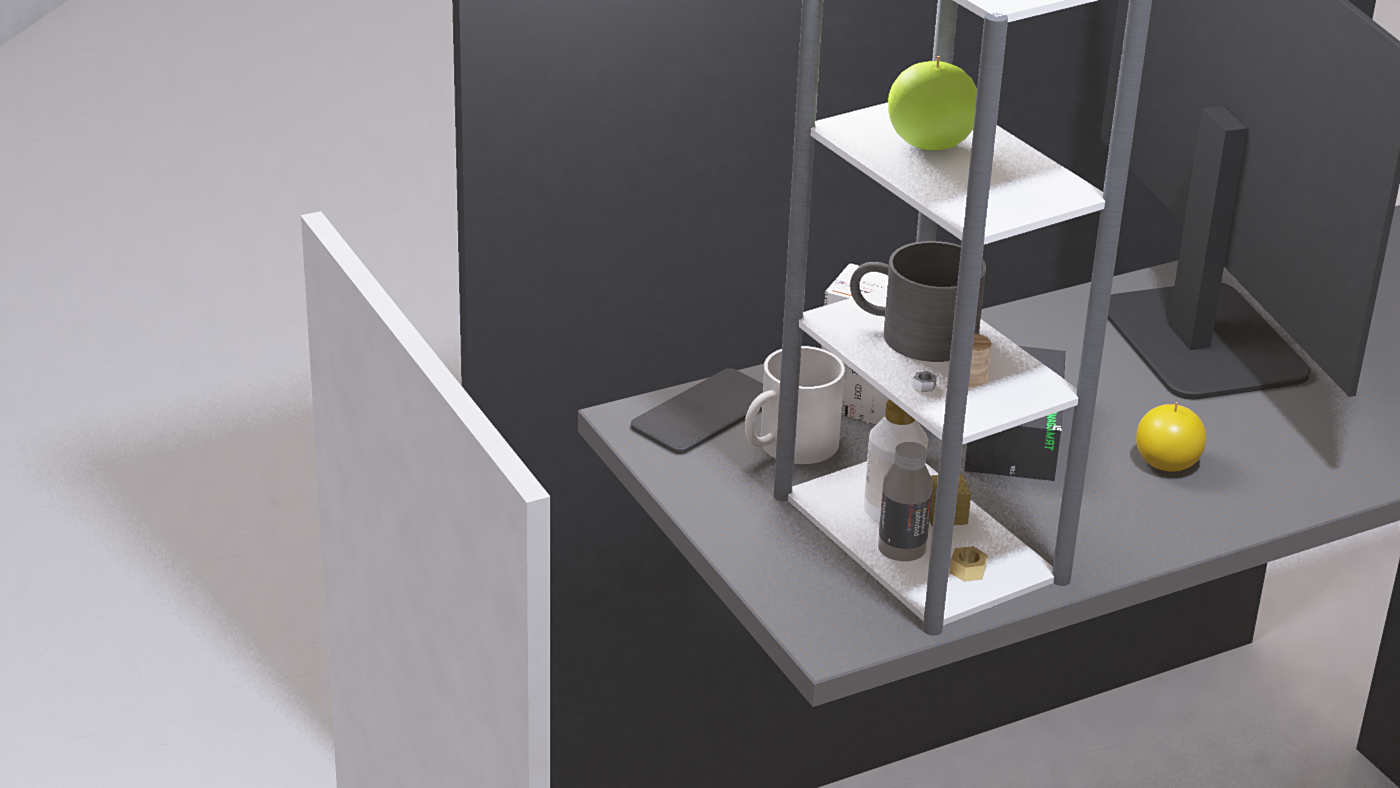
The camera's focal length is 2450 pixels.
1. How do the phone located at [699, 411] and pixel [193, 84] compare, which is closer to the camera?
the phone located at [699, 411]
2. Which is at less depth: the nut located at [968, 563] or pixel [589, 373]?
the nut located at [968, 563]
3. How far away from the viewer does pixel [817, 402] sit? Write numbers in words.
eight feet
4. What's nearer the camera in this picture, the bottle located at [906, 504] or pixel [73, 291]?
the bottle located at [906, 504]
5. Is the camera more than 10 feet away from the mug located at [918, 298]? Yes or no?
no
